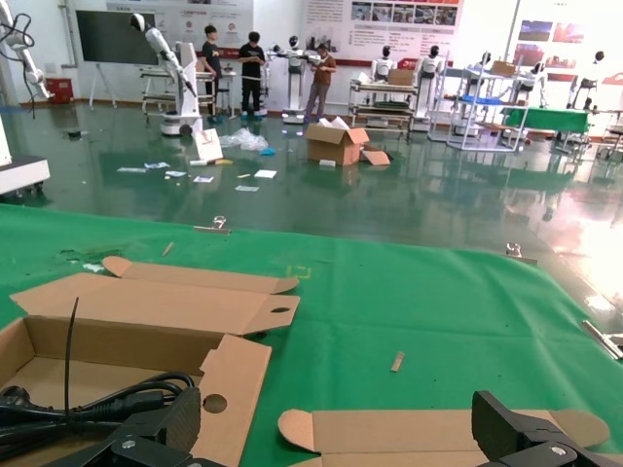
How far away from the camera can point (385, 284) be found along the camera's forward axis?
0.614 metres

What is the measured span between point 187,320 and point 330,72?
558.4 cm

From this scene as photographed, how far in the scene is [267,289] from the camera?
1.881ft

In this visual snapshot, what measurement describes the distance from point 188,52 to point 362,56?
8.452 ft

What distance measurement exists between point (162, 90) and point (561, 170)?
5.788 metres

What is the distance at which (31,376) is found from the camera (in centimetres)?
38.5

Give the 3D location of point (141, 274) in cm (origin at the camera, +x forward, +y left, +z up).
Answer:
(58.3, 26.4, -6.0)

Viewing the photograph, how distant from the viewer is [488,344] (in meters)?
0.487

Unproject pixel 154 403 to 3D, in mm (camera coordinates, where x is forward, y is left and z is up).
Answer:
(340, 143, -151)

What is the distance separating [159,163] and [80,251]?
3641 mm

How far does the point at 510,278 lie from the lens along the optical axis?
0.639 metres

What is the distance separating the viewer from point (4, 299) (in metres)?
0.502

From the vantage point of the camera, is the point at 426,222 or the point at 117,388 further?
the point at 426,222

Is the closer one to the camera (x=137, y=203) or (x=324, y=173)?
(x=137, y=203)

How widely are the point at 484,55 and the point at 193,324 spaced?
5.534 meters

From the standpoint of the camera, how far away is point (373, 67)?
5562 millimetres

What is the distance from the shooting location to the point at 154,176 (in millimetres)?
3656

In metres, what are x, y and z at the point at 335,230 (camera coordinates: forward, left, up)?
(2.817, -0.160, 0.043)

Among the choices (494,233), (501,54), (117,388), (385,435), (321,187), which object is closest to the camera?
(385,435)

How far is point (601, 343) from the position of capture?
0.505m

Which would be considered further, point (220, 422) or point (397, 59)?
point (397, 59)

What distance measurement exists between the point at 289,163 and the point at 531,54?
3.819 metres

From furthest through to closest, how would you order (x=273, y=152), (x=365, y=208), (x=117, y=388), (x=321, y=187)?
(x=273, y=152) > (x=321, y=187) > (x=365, y=208) > (x=117, y=388)
